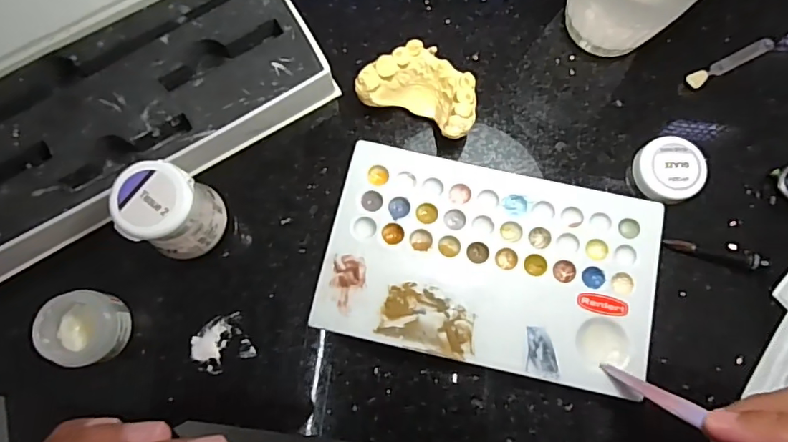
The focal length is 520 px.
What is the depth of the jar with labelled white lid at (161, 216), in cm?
23.3
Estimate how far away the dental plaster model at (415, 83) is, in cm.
25.9
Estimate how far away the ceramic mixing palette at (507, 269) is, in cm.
24.7
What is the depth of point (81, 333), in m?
0.220
